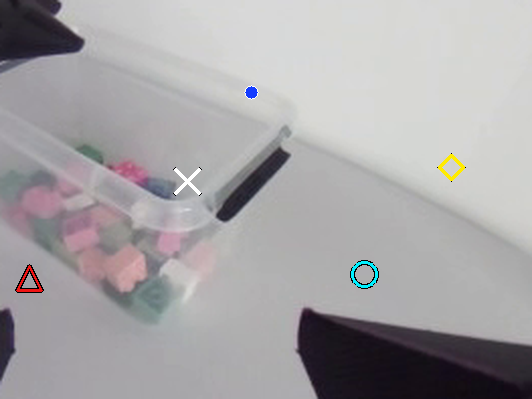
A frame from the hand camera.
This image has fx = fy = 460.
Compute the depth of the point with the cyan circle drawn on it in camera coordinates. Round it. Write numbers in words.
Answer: fifty-one centimetres
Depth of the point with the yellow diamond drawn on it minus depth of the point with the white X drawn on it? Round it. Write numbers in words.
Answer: fifteen centimetres
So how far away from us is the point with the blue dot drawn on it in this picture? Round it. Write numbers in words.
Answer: forty centimetres
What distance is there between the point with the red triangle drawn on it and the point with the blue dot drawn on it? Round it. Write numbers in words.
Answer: twenty-eight centimetres
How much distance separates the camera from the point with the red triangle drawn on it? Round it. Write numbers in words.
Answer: forty centimetres
